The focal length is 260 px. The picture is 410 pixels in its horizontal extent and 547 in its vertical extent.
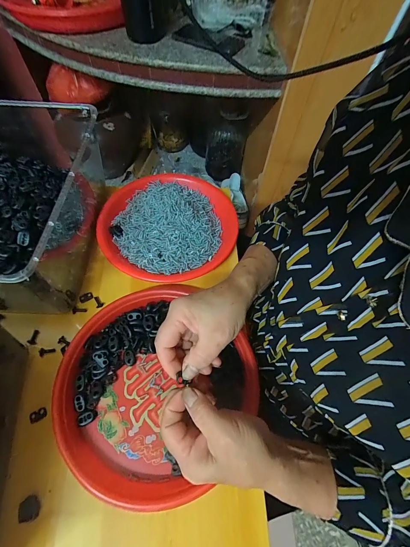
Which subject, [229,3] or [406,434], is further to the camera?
[229,3]

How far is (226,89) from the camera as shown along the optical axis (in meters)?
0.642

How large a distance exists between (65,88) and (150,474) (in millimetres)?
1004

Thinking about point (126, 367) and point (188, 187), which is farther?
point (188, 187)

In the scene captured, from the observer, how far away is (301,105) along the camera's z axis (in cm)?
61.9

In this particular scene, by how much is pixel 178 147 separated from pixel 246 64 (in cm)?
70.3

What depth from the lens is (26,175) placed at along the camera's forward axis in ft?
1.382

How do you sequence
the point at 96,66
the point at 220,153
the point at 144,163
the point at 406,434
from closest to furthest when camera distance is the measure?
1. the point at 406,434
2. the point at 96,66
3. the point at 220,153
4. the point at 144,163

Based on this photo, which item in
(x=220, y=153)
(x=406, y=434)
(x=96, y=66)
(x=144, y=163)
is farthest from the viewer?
(x=144, y=163)

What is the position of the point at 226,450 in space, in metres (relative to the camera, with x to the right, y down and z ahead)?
(0.017, 0.143, 0.209)

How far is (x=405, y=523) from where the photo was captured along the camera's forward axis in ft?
0.713

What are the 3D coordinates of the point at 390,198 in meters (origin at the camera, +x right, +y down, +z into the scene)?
(0.133, -0.054, 0.186)

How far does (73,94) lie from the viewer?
78.1 cm

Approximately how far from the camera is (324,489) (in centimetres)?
22.4

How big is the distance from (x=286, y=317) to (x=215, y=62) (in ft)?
2.115

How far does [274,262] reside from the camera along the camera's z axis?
314 mm

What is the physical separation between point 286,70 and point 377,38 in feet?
0.592

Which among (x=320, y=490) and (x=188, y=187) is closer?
(x=320, y=490)

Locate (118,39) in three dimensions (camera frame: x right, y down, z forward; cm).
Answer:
(-22.1, -59.8, 66.1)

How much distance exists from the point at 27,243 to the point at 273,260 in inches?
12.93

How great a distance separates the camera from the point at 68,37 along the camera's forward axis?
604 millimetres

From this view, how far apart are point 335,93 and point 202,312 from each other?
654 millimetres

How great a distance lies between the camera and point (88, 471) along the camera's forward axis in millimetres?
269
